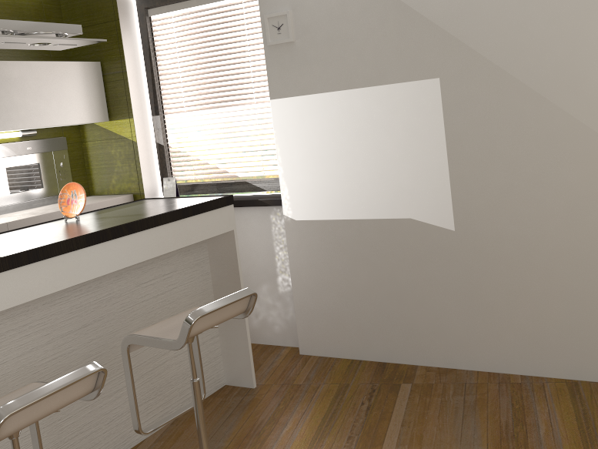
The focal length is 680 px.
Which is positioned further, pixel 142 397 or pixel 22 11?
pixel 22 11

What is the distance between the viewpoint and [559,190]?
3428 millimetres

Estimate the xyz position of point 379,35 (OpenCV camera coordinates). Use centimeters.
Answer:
(45, -105, 375)

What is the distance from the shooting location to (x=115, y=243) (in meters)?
3.10

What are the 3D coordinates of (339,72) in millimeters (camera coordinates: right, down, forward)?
(232, -879, 3919)

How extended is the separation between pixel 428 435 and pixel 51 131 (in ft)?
11.3

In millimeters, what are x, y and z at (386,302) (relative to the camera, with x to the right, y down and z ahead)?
(523, 461, 4062)

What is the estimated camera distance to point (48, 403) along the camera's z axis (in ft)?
6.76

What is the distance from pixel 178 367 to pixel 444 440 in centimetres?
147

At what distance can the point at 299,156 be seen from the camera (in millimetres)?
4170

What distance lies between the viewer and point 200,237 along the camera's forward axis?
11.8 ft

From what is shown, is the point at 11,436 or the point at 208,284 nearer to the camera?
the point at 11,436

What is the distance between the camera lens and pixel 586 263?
11.3ft

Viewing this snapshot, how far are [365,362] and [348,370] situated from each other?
0.50ft

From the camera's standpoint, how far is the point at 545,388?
3.53 m

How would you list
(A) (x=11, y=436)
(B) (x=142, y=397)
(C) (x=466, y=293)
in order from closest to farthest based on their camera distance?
1. (A) (x=11, y=436)
2. (B) (x=142, y=397)
3. (C) (x=466, y=293)

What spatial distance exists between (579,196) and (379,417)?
1501mm

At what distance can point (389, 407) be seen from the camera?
11.6 feet

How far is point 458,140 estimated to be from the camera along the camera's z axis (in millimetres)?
3642

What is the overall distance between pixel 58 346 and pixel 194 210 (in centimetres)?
93

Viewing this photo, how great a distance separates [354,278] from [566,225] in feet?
4.22

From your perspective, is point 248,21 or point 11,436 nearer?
point 11,436

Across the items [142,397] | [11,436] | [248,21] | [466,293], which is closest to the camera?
[11,436]
